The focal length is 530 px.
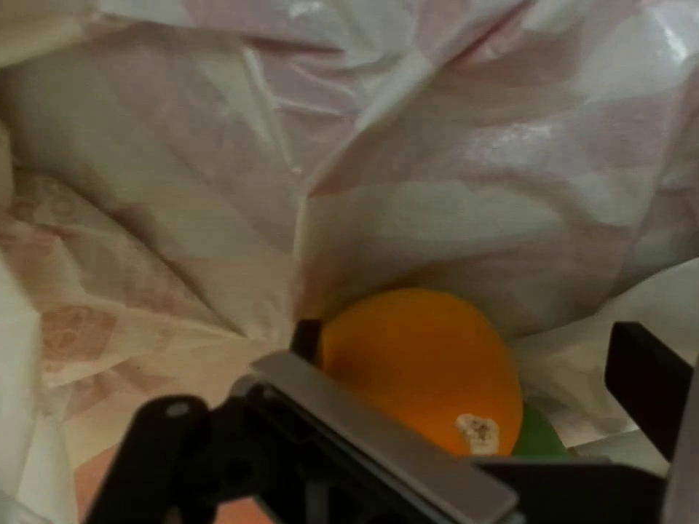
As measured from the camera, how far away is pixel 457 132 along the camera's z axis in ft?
0.506

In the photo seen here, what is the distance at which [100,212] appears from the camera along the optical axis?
0.530 feet

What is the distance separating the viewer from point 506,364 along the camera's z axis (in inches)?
6.48

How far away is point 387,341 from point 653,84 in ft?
0.327

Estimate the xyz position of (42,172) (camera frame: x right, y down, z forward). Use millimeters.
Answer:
(-88, -26, 156)

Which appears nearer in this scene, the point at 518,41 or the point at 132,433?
the point at 132,433

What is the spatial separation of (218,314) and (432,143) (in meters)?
0.094

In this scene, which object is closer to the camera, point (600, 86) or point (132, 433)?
point (132, 433)

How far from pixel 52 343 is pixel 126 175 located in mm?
61

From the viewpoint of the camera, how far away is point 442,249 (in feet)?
0.586

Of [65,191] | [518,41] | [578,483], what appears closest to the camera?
[578,483]

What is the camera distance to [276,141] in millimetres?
148

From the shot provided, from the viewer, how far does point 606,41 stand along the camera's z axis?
0.138 metres

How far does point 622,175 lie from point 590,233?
2.4 cm

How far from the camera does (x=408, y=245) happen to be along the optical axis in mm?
178

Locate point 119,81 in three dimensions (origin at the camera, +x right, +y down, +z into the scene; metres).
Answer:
(-0.059, -0.046, 0.139)

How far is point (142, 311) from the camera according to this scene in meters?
0.176

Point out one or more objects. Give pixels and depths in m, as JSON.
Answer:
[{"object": "bag walls", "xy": [407, 145], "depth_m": 0.155}]
